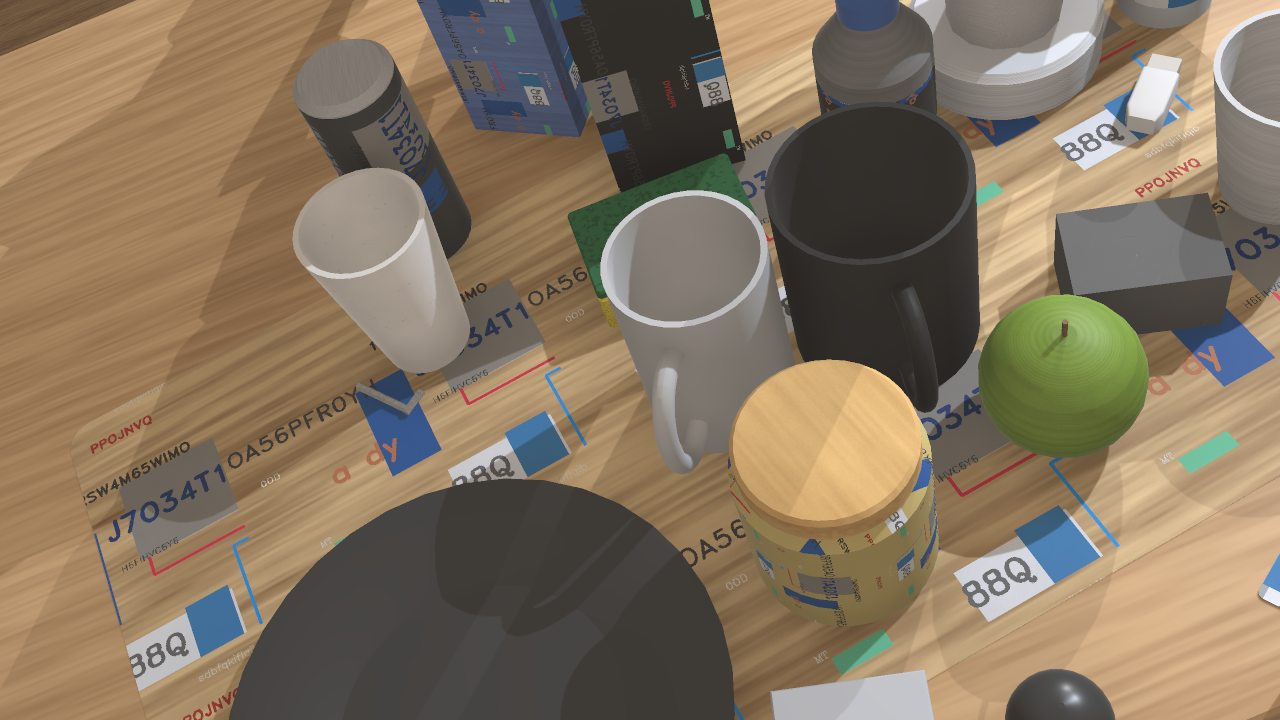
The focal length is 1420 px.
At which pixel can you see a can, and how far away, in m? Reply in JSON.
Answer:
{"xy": [378, 127], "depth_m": 0.703}

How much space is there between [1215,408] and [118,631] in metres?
0.54

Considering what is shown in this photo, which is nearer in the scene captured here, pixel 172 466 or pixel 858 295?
pixel 858 295

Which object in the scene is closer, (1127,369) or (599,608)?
(1127,369)

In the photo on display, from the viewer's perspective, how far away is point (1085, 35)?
2.433ft

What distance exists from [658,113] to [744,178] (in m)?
0.07

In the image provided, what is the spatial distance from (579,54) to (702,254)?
121mm

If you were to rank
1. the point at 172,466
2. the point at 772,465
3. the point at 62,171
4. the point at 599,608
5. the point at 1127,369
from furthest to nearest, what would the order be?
the point at 62,171 → the point at 172,466 → the point at 599,608 → the point at 1127,369 → the point at 772,465

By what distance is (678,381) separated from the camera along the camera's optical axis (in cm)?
64.1

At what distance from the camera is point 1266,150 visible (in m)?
0.65

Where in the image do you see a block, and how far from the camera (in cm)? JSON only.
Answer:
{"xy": [1147, 261], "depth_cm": 65.4}

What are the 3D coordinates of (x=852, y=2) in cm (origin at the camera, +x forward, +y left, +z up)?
(66.8, -10.0, 16.8)

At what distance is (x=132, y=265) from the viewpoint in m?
0.85

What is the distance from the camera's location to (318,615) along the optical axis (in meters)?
0.68

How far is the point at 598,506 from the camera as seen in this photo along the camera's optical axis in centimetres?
67.2

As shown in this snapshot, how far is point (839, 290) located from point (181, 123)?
49.5 cm

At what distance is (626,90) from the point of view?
2.398 feet

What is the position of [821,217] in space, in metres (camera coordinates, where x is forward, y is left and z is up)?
(0.698, -0.089, 0.070)

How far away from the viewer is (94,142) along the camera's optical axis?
0.92m
